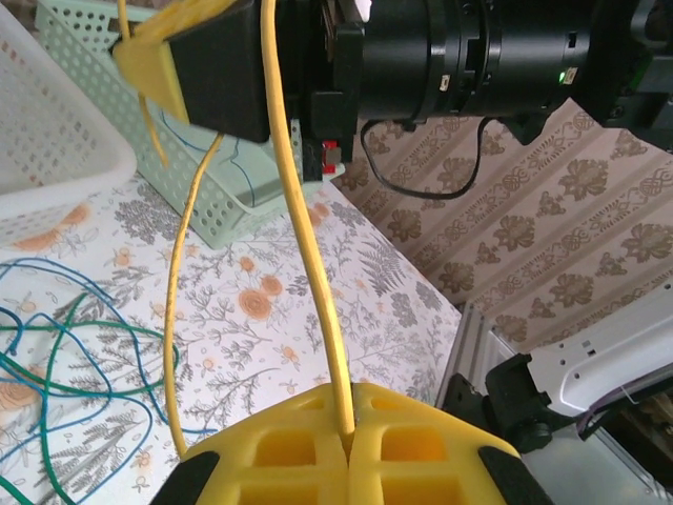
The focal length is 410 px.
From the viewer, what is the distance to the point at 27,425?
270 millimetres

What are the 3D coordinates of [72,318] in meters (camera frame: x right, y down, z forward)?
(-0.217, 0.053, 0.329)

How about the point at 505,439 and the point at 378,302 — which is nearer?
the point at 505,439

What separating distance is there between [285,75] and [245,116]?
0.95 inches

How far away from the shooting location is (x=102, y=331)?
337 mm

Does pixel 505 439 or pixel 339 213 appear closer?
pixel 505 439

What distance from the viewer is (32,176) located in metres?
0.361

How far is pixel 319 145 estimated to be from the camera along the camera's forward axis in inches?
6.65

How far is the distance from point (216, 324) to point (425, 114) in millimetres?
308

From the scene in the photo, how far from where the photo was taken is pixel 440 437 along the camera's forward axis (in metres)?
0.068

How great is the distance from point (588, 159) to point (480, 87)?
556mm

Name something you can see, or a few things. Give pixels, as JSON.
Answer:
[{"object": "yellow cable", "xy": [305, 230]}]

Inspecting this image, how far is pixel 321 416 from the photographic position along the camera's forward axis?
0.075m

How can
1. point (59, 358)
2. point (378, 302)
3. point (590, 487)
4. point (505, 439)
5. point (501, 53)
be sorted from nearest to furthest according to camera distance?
point (501, 53) → point (59, 358) → point (505, 439) → point (378, 302) → point (590, 487)

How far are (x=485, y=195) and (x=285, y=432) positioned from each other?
2.273 ft

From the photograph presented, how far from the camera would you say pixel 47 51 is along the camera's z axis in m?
0.452

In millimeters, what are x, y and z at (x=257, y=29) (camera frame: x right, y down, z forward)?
(-31, -84, 153)

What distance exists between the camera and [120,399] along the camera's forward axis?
0.313m
